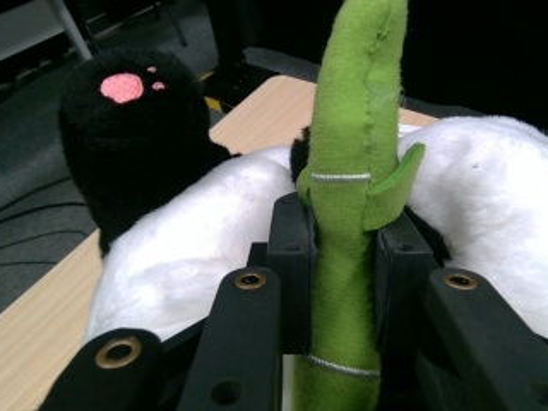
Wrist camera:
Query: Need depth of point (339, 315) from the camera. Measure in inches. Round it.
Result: 3 in.
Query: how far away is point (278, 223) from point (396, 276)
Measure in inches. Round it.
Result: 1 in.
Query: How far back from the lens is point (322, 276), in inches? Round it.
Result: 4 in.
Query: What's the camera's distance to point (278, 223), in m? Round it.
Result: 0.09 m.
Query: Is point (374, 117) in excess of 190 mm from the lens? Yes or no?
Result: No.
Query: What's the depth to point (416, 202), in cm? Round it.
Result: 10 cm.
